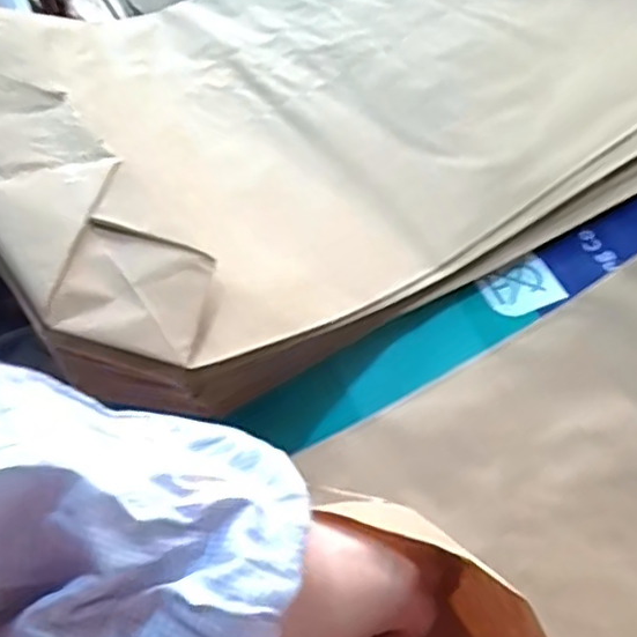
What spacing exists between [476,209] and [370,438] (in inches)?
7.68

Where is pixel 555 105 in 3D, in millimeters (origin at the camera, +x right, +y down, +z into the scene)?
(179, -160, 569)

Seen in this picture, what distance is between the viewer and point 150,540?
25.6 centimetres

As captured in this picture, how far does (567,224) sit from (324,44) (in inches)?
9.84

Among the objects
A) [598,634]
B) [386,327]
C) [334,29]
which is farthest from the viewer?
[334,29]

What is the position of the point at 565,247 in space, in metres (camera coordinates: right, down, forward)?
(0.171, -0.048, 0.518)

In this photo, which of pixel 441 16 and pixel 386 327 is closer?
pixel 386 327

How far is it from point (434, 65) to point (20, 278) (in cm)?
37.9

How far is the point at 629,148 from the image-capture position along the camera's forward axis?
0.554m

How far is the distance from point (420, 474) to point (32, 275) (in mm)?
227

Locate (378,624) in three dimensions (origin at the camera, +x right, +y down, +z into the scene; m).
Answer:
(0.024, 0.124, 0.294)

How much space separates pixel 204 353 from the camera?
382 millimetres

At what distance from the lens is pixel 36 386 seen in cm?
30.9

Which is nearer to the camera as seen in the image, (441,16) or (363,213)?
(363,213)

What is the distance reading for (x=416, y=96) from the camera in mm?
577

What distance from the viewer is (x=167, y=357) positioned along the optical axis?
371 millimetres

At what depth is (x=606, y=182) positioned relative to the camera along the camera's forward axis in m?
0.540

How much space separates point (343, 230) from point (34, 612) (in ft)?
1.058

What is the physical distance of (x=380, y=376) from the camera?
1.534 feet

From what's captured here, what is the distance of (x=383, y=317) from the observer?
1.548ft

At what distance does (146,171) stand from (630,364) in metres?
0.309

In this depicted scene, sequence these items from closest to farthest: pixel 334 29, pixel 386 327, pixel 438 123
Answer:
pixel 386 327 < pixel 438 123 < pixel 334 29
